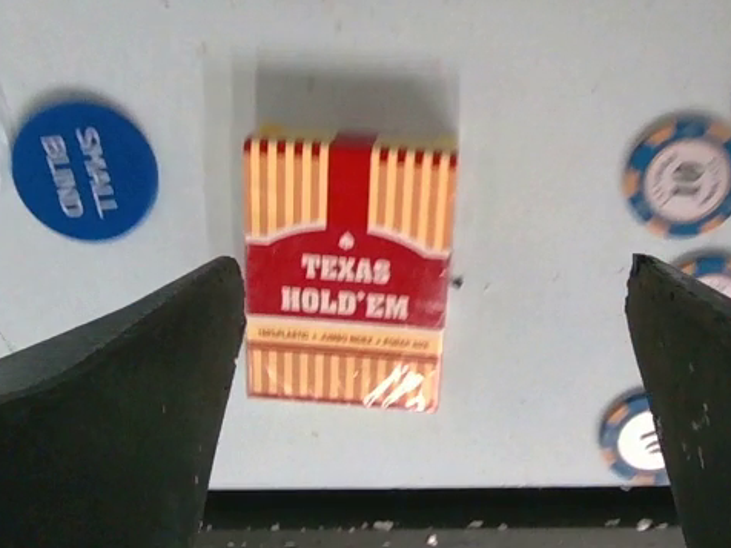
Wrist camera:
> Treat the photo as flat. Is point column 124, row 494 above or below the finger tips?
Below.
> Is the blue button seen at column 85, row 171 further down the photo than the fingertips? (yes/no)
No.
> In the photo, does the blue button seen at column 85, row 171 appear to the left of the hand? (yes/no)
Yes.
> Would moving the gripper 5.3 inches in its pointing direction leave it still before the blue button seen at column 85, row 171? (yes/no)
No.
